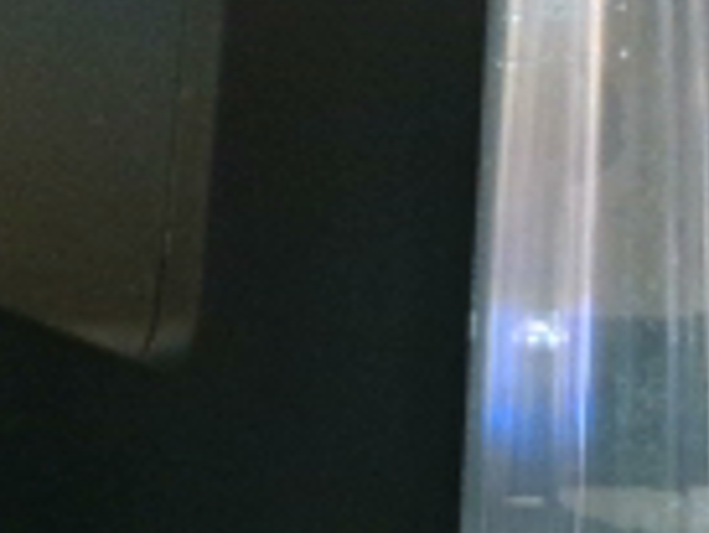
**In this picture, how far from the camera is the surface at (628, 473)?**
22.4 cm.

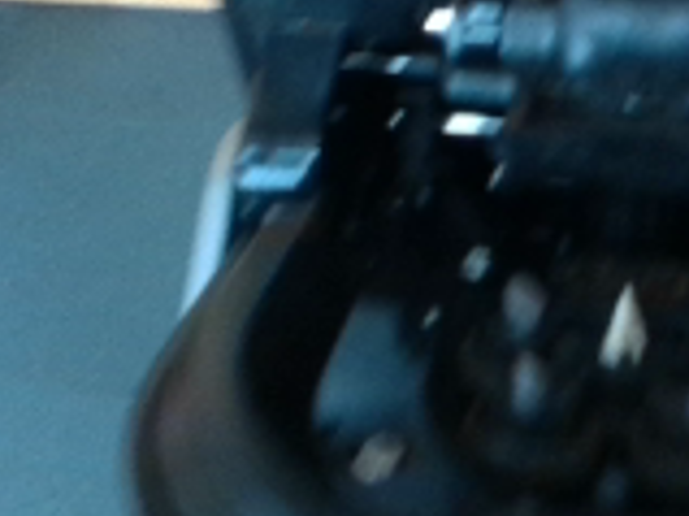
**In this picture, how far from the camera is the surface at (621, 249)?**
17.2 cm.

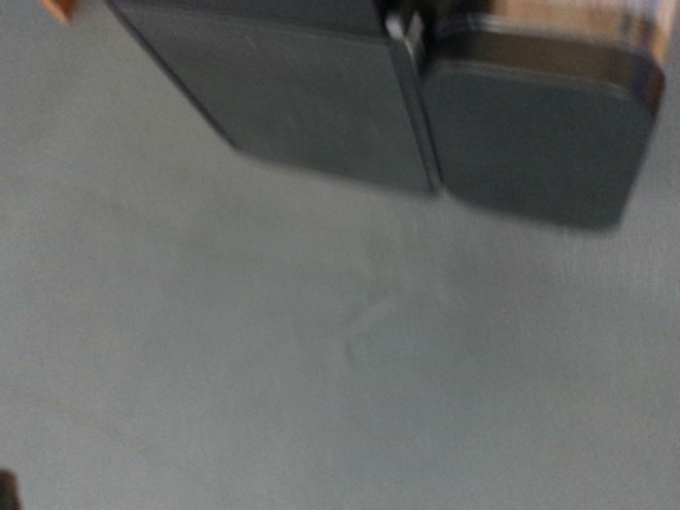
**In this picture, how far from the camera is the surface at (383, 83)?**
23.3 cm.

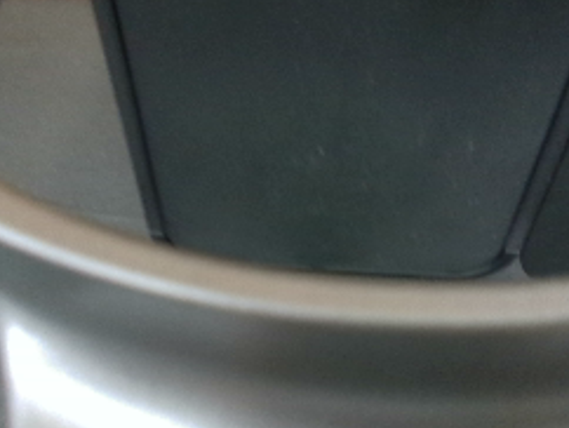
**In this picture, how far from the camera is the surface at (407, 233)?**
22.7 cm.

